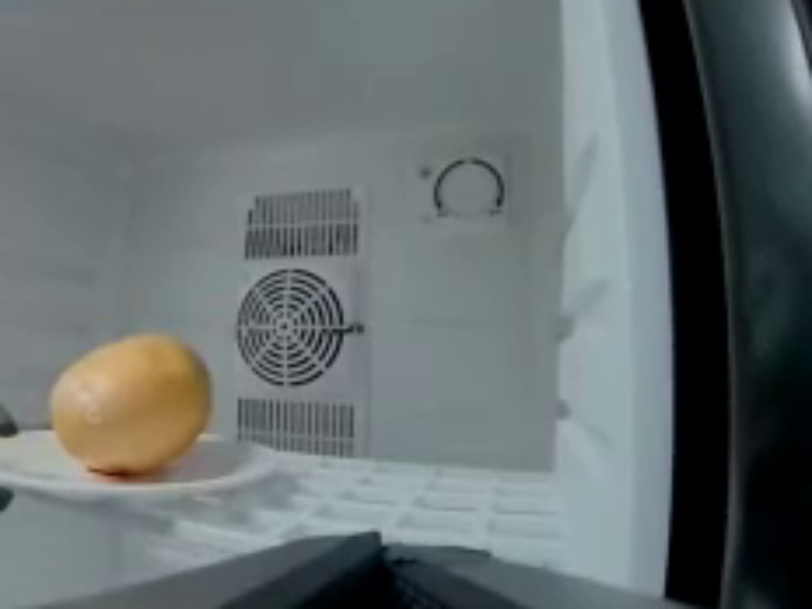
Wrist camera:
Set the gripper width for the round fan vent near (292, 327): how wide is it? Just about 0.078 m.
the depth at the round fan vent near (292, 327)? It's 0.349 m away.
